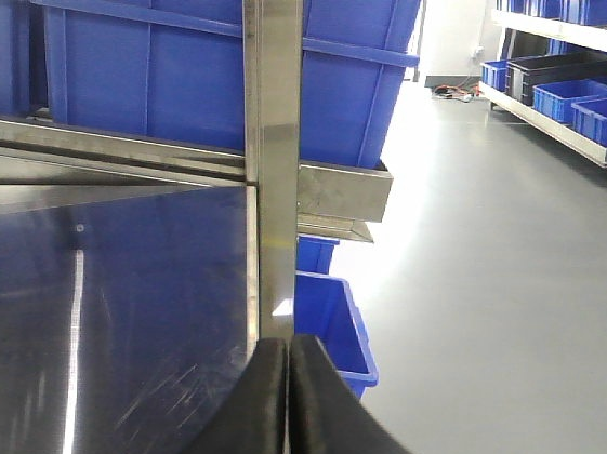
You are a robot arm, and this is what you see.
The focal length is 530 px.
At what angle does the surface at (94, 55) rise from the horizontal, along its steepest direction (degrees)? 86
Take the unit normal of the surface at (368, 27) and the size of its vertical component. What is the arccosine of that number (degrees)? 89
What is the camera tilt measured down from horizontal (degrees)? 24
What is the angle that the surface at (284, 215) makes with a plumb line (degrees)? 0
